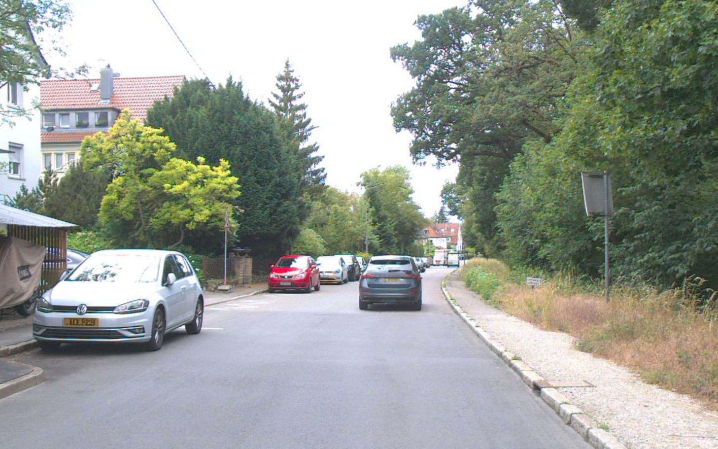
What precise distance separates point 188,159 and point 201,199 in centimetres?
599

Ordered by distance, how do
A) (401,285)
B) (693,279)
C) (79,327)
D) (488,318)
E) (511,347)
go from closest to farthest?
(79,327)
(511,347)
(488,318)
(693,279)
(401,285)

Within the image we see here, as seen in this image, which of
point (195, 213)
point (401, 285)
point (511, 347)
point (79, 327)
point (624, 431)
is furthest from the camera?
point (195, 213)

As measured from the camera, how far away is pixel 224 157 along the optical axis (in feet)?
114

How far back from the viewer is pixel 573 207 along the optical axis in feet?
82.9

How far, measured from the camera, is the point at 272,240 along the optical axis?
38.1m

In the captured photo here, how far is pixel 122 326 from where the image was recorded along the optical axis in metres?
11.2

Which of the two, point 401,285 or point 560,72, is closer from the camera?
point 401,285

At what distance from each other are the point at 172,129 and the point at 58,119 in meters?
19.7

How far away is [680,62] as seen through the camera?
470 inches

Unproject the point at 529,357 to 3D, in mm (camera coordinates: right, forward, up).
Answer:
(2373, 11035, -1771)

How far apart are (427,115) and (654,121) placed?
39.0 meters

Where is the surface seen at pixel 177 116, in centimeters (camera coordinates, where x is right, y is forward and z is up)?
(-859, 3798, 488)

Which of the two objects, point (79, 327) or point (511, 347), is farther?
point (511, 347)

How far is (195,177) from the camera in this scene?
28840 millimetres

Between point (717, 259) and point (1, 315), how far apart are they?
613 inches

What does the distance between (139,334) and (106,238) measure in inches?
823

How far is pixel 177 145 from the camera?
1413 inches

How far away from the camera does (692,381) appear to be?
8.23 meters

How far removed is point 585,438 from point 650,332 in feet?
15.5

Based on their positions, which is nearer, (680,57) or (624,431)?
(624,431)

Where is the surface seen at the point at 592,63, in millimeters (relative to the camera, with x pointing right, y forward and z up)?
(4848, 16497, 3184)

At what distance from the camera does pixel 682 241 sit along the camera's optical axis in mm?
18424
